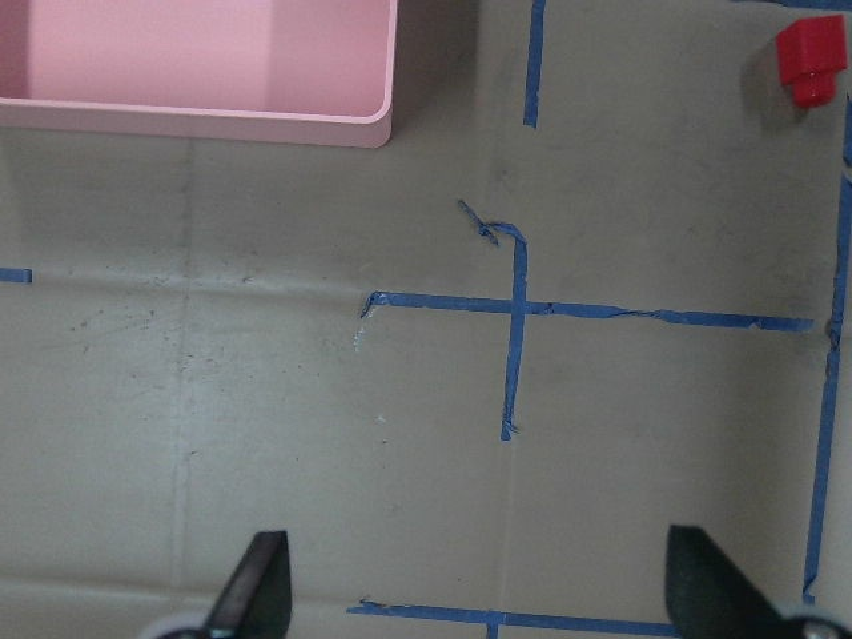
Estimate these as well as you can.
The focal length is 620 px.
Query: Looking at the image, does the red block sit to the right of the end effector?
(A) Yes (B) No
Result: A
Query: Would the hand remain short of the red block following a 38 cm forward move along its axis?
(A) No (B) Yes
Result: A
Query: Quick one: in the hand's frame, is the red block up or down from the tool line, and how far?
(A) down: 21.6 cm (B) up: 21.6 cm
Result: B
